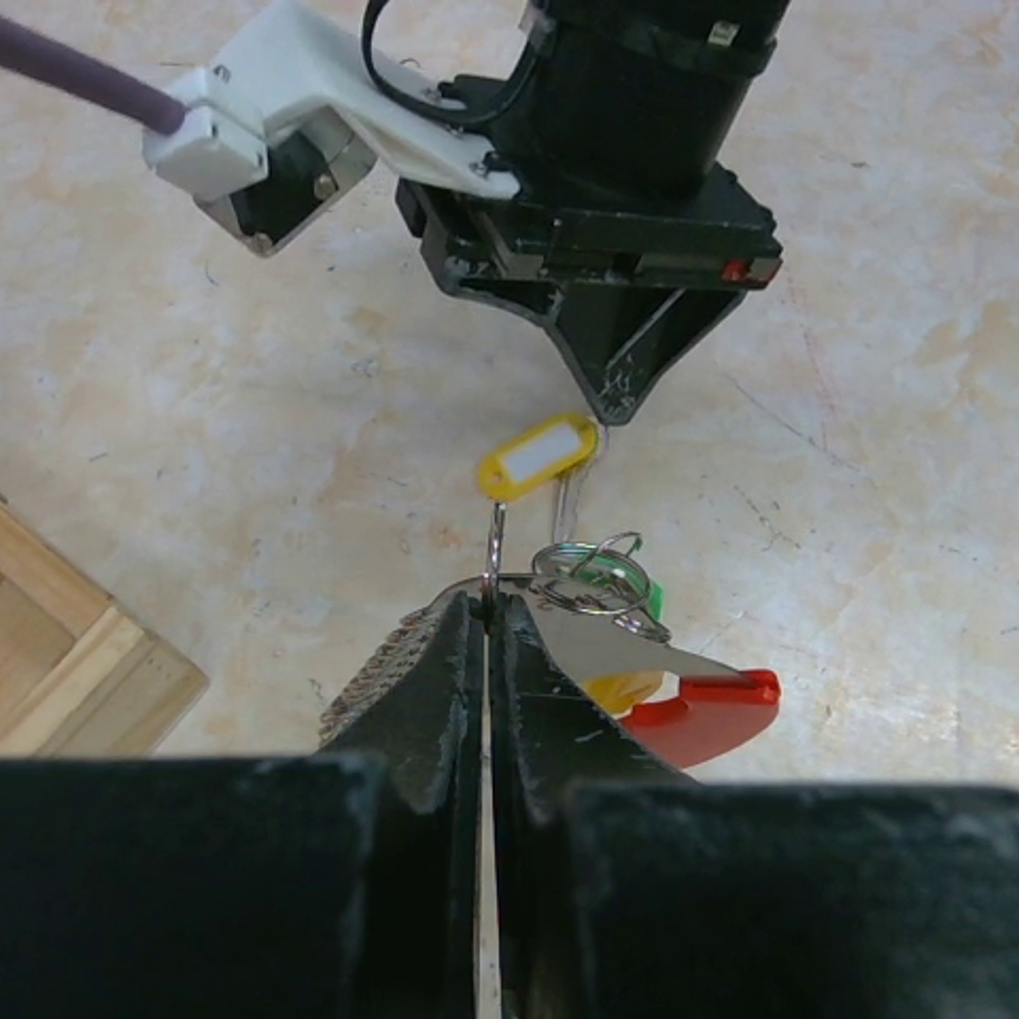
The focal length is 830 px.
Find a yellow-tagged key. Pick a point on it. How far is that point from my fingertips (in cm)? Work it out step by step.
Where the fingertips would meet: pixel (491, 618), depth ≈ 14.9 cm
Yellow-tagged key: pixel (563, 440), depth ≈ 32.2 cm
Forward = object depth − fingertip depth = 32.2 − 14.9 = 17.3 cm
Right of the fingertips ≈ 2.9 cm
Down from the fingertips ≈ -4.6 cm
Straight-line distance = √(forward² + right² + down²) = √(17.3² + 2.9² + (-4.6)²) = 18.1 cm
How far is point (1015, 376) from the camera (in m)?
0.320
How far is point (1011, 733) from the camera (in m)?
0.259
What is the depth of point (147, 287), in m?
0.388
